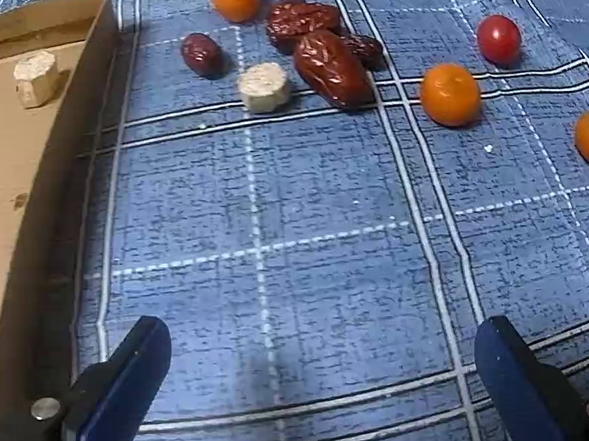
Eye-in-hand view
Between the tomato at <498, 39> and the pale chunk, which would min() with key set to pixel x return, the tomato at <498, 39> or the pale chunk?
(a) the pale chunk
(b) the tomato

a

Which half of the photo, right or left, would you crop off to keep the tomato at <498, 39>?
(a) left
(b) right

a

